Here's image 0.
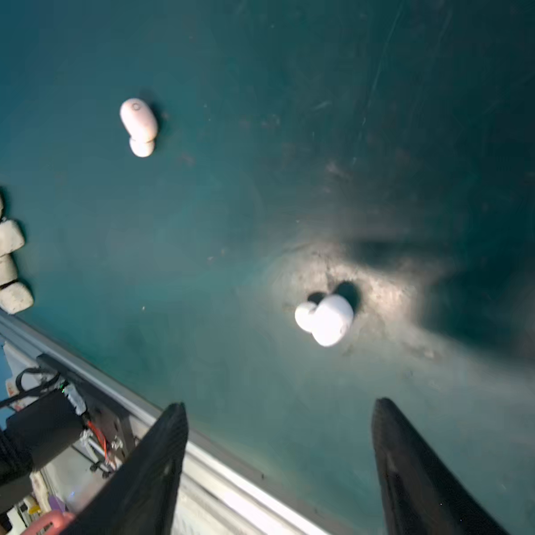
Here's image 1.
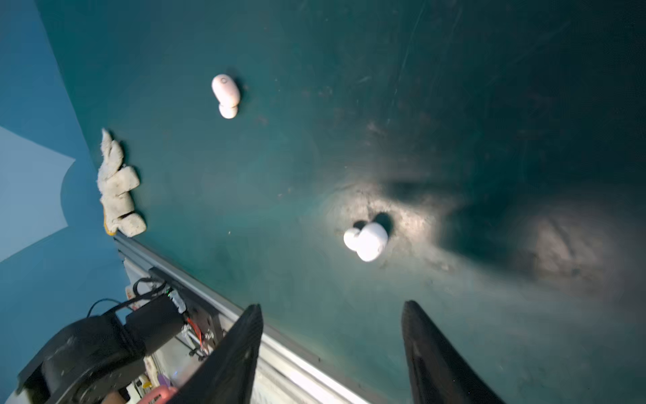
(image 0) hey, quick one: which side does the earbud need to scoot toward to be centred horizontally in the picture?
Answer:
right
